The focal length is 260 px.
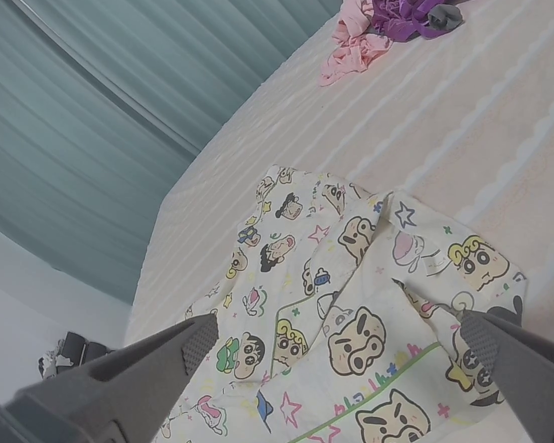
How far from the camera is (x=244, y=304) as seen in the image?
363mm

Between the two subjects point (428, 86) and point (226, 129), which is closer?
point (428, 86)

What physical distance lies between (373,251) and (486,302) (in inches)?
4.43

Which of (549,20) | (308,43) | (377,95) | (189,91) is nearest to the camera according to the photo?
(549,20)

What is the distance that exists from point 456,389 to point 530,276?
88 mm

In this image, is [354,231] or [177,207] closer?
[354,231]

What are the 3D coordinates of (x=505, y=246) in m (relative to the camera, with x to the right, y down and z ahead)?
(0.160, 0.023, 0.142)

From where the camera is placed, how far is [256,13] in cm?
127.1

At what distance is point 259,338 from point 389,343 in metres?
0.18

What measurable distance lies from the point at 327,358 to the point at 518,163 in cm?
22.2

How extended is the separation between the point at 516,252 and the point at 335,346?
149 mm

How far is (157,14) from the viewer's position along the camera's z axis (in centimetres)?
118.1

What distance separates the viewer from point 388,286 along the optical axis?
0.578 feet

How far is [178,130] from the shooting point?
1601 mm

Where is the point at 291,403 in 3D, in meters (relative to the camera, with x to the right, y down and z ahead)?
(0.006, 0.146, 0.190)

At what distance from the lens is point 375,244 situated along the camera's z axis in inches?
9.24

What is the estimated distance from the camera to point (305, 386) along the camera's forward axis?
0.19 meters

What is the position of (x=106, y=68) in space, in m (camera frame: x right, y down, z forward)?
(-1.055, -0.846, 1.283)

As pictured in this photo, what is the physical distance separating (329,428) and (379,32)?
2.111 ft

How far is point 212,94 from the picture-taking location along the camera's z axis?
1.51m

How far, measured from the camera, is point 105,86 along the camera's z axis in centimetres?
135.7

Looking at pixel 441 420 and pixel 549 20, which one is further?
pixel 549 20

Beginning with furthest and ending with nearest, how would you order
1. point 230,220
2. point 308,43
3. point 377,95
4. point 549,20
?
point 308,43 > point 230,220 > point 377,95 > point 549,20
